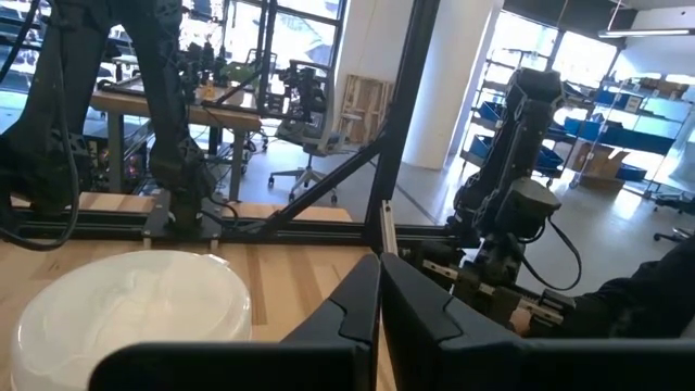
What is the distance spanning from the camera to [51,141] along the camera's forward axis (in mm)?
357

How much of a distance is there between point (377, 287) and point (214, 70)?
230.0cm

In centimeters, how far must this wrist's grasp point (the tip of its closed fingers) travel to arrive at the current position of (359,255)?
59.7

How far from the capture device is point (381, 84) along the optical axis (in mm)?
4855

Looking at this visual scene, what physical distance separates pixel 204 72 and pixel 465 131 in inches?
146.77

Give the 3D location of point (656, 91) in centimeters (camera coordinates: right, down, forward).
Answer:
(408.1, -142.6, 462.8)

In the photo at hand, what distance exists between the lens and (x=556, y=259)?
9.787 ft

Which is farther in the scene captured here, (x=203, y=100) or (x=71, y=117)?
(x=203, y=100)

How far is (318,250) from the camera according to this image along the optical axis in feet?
2.251

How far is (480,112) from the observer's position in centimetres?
452.2

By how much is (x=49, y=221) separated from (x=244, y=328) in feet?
1.936

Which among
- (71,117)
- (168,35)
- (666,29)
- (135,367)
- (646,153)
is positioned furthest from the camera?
(646,153)

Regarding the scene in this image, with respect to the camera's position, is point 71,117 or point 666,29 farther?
point 666,29

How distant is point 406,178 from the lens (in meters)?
4.238

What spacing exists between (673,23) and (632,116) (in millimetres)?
1151

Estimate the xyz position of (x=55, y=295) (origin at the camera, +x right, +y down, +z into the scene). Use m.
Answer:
(-0.142, 0.047, 0.168)

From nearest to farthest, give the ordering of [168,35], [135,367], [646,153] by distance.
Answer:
[135,367]
[168,35]
[646,153]

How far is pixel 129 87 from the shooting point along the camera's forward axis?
181.1cm

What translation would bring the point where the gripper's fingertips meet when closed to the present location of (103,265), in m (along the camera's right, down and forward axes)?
(-0.146, 0.018, 0.083)

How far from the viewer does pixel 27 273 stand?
0.473 metres

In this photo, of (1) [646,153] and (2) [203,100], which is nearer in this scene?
(2) [203,100]

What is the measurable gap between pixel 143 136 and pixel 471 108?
390.6 cm

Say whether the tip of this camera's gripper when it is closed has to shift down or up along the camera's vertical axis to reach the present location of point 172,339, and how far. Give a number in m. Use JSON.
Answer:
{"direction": "down", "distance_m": 0.044}

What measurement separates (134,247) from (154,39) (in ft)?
1.078

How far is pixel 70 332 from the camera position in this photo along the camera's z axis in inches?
5.96

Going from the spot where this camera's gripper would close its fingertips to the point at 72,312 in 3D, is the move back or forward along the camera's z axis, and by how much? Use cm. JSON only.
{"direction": "forward", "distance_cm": 5.1}

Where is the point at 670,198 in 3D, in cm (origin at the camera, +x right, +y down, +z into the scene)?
(430.0, -1.0, 466.0)
